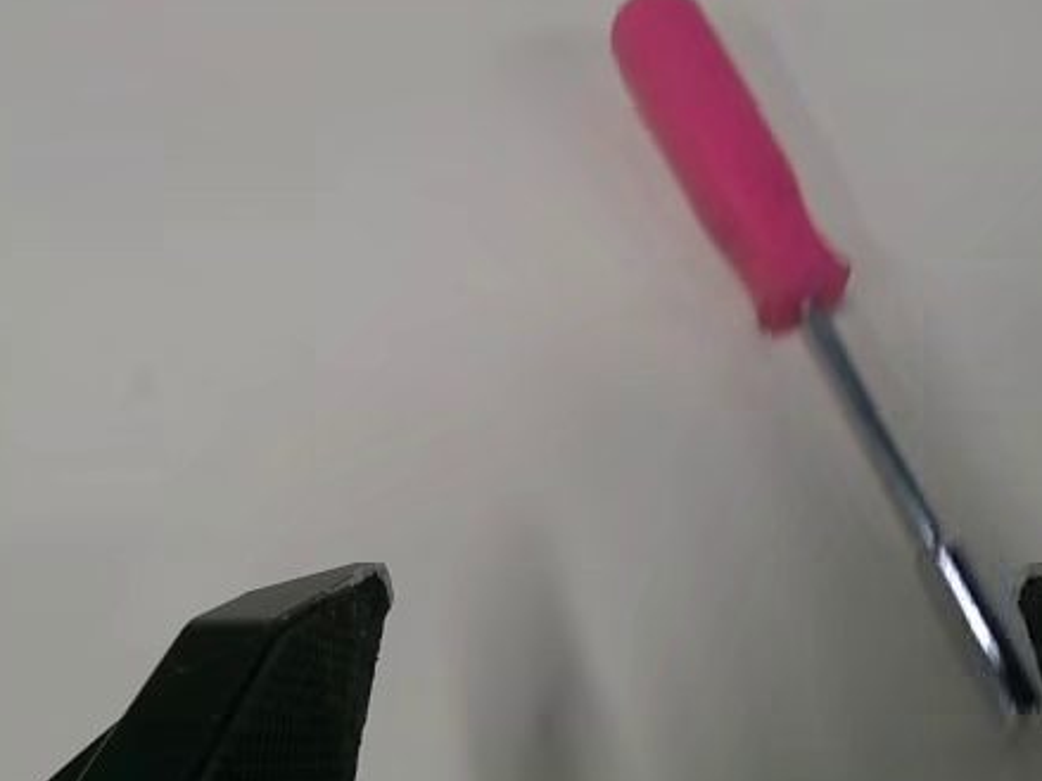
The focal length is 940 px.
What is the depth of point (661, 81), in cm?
20.2
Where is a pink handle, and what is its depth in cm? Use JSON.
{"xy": [696, 103], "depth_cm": 19.8}
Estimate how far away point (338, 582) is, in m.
0.090
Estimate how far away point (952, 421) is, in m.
0.186
